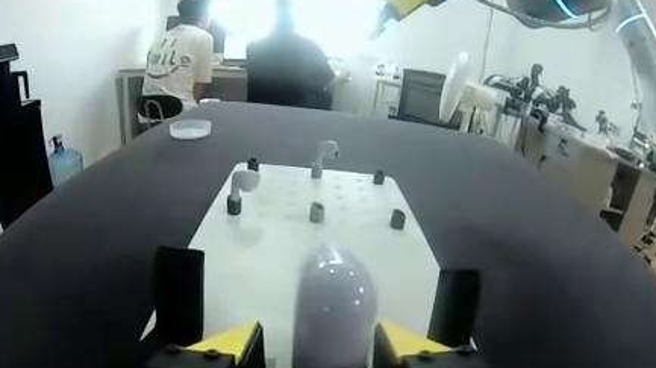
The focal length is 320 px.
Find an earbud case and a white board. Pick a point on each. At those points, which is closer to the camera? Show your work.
Earbud case: at (331, 302), depth ≈ 8.3 cm
White board: at (350, 230), depth ≈ 22.2 cm
Compare the depths: 8.3 < 22.2
Closer: earbud case
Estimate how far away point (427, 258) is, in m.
0.20
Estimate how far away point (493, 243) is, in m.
0.24
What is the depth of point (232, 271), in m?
0.17
